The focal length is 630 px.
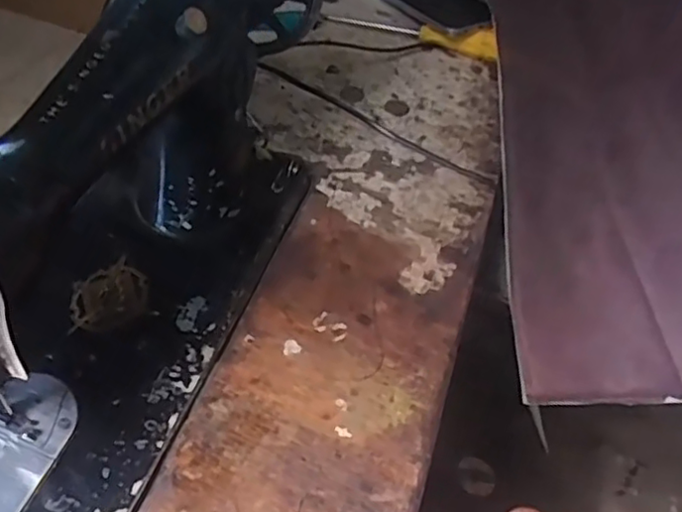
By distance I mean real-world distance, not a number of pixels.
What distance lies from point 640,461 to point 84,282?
3.726 ft

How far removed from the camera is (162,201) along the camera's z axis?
1.538 ft

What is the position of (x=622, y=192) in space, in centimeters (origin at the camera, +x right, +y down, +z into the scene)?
(27.3, -6.2, 62.8)

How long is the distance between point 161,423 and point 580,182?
44.2 centimetres

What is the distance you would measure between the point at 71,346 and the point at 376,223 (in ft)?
0.810

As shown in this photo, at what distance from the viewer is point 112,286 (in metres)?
0.446

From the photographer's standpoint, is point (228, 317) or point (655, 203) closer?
point (228, 317)

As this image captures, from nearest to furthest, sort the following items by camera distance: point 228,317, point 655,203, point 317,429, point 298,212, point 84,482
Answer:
point 84,482 < point 317,429 < point 228,317 < point 298,212 < point 655,203

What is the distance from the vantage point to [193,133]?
1.410 feet

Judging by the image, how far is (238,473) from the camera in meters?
0.372

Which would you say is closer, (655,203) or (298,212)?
(298,212)

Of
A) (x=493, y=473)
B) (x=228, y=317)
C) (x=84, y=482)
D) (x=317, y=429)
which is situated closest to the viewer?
(x=84, y=482)

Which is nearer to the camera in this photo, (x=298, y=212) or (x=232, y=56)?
(x=232, y=56)

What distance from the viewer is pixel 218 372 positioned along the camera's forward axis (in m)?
0.413

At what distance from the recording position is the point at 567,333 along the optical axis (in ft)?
1.720

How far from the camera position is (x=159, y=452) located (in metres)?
0.375

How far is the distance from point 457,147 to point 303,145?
142 mm

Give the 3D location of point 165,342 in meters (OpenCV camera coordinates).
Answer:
(-0.120, 0.059, 0.421)

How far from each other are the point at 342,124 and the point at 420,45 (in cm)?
16.1

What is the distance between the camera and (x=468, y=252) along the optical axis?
505mm

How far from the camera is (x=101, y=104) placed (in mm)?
320

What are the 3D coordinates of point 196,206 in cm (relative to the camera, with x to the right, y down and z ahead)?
(-11.0, -3.7, 47.0)

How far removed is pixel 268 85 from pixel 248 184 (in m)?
0.145
